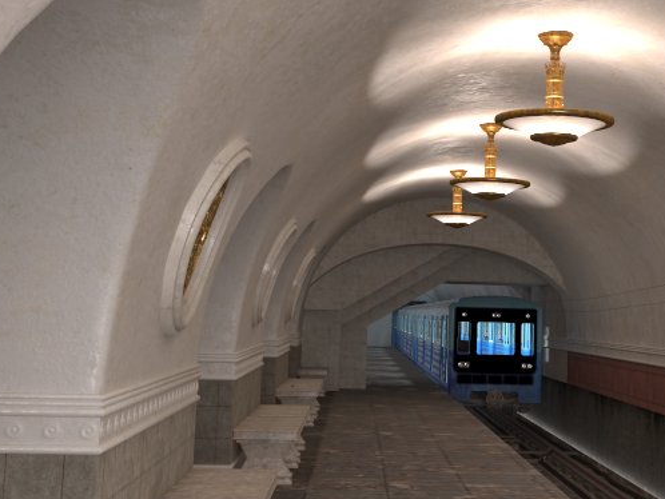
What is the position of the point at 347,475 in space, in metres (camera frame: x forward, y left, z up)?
(12.25, -0.17, -2.27)

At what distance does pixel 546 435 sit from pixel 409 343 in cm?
1989

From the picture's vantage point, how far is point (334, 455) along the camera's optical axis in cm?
1395

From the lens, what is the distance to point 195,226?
666 cm

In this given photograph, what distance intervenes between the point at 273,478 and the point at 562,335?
1798 cm

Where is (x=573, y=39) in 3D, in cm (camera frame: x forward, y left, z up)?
(990, -206, 180)

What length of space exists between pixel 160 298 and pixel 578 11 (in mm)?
4210

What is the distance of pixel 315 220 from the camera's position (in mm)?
16306

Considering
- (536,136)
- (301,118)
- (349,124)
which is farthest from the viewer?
(349,124)

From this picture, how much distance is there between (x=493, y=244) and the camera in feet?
78.9

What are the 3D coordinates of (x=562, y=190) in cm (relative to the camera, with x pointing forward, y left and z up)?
(1805, -355, 91)

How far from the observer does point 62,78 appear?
5061 mm

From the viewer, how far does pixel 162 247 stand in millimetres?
6353

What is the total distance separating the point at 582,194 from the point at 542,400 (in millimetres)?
12153

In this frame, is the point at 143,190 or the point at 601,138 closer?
the point at 143,190

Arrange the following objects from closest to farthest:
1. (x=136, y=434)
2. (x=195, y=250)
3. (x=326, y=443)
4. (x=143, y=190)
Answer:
(x=143, y=190), (x=136, y=434), (x=195, y=250), (x=326, y=443)

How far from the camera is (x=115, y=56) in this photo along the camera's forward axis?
496 cm

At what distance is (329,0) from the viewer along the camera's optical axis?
6317 millimetres

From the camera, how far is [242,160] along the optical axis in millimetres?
6992

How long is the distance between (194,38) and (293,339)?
61.7ft

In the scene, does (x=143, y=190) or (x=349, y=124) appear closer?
(x=143, y=190)

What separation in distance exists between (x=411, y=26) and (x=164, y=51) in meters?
3.71

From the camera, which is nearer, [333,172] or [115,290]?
[115,290]
